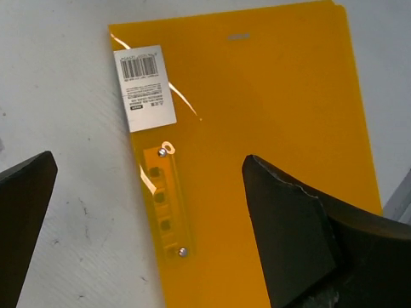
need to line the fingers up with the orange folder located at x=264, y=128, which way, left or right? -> right
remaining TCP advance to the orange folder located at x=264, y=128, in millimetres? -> 117
